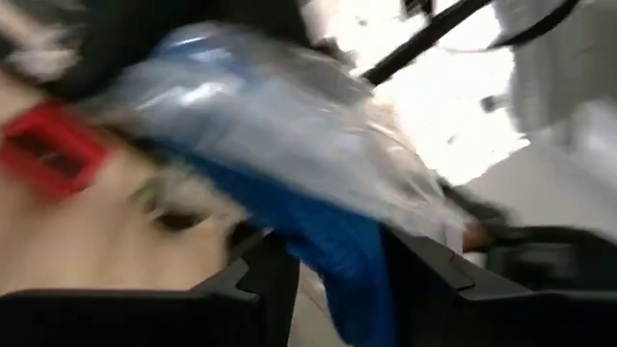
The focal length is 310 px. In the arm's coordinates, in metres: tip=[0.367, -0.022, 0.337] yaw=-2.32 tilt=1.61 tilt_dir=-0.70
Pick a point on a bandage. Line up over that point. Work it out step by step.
Bandage: pixel (352, 260)
Spot straight below the gripper: below the picture
Offset right in the picture ≈ -0.001 m
Offset up in the picture ≈ -0.024 m (measured parallel to the ground, though from here the point appears above the landing spot)
Picture right, in the arm's axes = (cos(yaw), sin(yaw)) = (cos(-2.32), sin(-2.32)) = (-0.681, -0.732)
Picture up, in the arm's axes = (-sin(yaw), cos(yaw)) = (0.732, -0.681)
Move = offset right × picture right + offset up × picture up = -0.001 × (-0.681, -0.732) + (-0.024) × (0.732, -0.681) = (-0.017, 0.017) m
Target = tip + move = (0.367, -0.022) + (-0.017, 0.017) = (0.350, -0.005) m
Length of the move = √((-0.017)² + 0.017²) = 0.024 m
Lined up before moving (within 0.02 m)? 0.024 ≥ 0.02, so no
